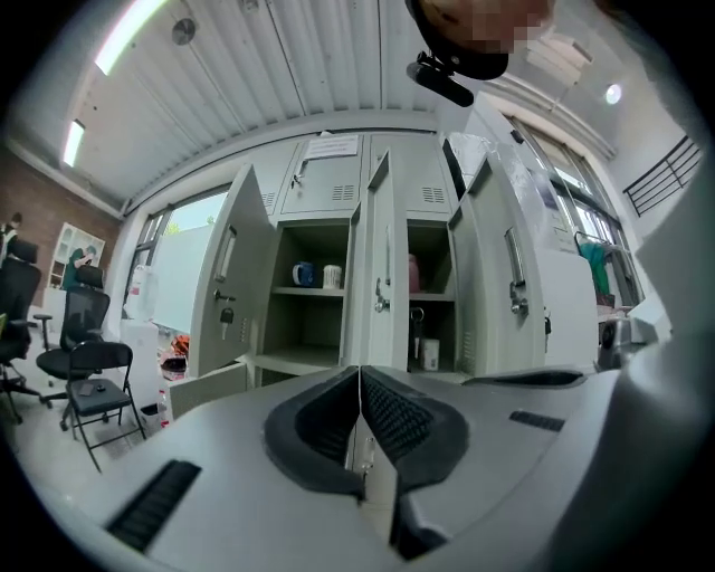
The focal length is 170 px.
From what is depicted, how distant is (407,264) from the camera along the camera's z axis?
190 mm

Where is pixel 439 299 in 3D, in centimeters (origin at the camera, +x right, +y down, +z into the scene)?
(22.7, 4.1, 44.7)

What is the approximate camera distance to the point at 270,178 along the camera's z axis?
542 millimetres

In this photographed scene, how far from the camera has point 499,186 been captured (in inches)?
7.85

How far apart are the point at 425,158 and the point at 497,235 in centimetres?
46.3

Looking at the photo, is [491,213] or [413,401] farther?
[491,213]

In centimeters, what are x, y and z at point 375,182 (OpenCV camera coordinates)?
(3.5, -21.3, 31.6)

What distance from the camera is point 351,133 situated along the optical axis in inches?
22.47

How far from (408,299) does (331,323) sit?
66.2 centimetres

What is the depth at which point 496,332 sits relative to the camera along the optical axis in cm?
23.7

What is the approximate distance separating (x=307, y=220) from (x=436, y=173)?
0.461 m

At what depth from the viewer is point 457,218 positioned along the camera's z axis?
39.2 cm

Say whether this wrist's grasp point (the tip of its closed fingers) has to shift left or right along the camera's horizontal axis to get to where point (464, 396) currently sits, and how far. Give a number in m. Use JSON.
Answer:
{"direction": "right", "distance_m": 0.034}

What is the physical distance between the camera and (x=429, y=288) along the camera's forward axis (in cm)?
72.9

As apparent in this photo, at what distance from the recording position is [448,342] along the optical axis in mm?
460

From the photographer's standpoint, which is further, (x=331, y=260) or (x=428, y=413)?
(x=331, y=260)

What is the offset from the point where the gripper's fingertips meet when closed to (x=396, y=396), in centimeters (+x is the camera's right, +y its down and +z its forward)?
(0.9, -0.4, -4.3)

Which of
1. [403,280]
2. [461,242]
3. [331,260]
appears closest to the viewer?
[403,280]

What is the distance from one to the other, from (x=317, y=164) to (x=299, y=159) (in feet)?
0.318

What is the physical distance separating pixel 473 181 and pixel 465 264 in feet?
0.614

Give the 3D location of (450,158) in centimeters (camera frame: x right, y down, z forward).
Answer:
(39.1, -54.4, 56.5)

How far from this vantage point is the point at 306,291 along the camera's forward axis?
19.04 inches

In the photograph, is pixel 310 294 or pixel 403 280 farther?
pixel 310 294

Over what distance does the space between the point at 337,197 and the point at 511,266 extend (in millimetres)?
480

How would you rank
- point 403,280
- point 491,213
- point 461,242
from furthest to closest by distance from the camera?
point 461,242 > point 491,213 > point 403,280

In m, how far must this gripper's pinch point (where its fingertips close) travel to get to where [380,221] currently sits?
0.239

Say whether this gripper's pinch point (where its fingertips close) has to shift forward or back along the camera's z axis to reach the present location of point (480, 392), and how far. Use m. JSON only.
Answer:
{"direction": "back", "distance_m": 0.056}
